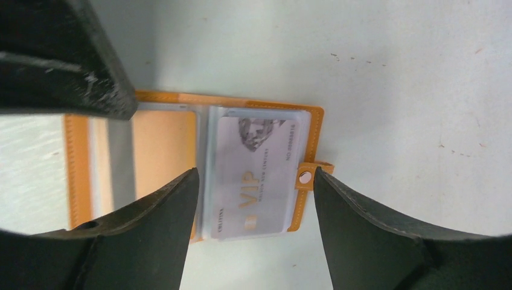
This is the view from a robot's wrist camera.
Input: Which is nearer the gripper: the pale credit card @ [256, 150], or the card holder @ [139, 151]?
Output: The pale credit card
